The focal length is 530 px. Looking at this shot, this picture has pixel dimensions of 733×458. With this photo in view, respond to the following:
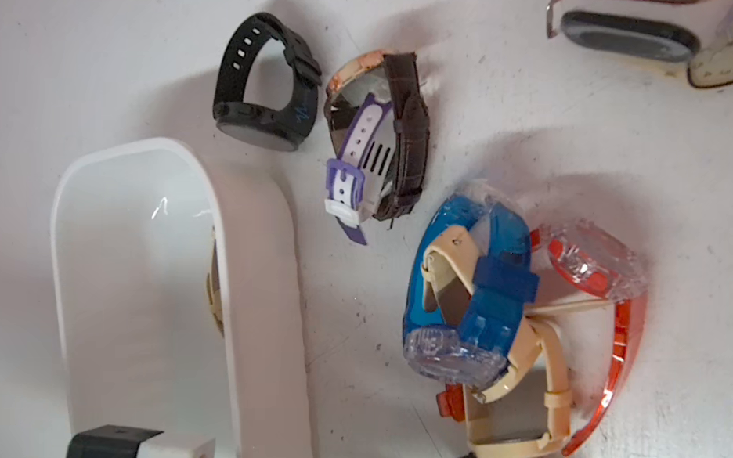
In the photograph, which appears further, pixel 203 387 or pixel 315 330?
pixel 203 387

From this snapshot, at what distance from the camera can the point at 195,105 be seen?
0.360 metres

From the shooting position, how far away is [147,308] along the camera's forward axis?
39.9 cm

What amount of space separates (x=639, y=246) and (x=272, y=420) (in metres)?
0.198

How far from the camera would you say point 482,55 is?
24.1 centimetres

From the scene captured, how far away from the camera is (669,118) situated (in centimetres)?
19.7

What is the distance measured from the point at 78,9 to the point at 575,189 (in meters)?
0.403

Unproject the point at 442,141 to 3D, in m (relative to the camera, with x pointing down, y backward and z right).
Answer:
(-0.039, -0.256, 0.038)

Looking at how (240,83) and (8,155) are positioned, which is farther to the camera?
(8,155)

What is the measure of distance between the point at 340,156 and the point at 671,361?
161 millimetres

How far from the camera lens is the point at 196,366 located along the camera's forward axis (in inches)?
14.68

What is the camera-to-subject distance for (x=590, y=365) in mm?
219

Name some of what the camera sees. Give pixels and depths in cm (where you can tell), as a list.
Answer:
- black watch (257,90)
- white storage box (261,350): 27.7 cm

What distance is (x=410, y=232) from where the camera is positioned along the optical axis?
26.9 centimetres

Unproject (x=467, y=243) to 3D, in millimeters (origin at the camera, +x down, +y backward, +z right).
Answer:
(6, -207, 41)

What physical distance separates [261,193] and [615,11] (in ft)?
0.620

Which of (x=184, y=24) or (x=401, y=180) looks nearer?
(x=401, y=180)

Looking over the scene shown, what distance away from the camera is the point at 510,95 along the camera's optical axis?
234mm
